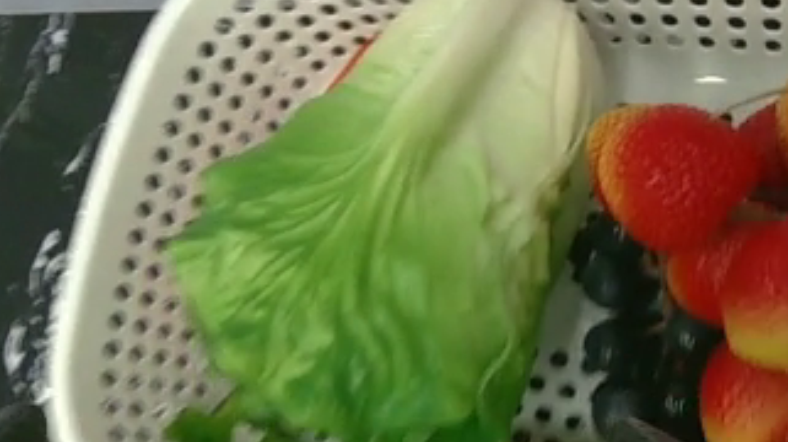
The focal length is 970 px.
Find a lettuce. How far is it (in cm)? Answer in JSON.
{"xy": [413, 227], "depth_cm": 28.5}
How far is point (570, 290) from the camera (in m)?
0.349
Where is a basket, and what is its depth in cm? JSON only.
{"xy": [121, 349], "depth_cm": 38.3}
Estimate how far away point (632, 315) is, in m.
0.316
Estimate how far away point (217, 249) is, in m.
0.307
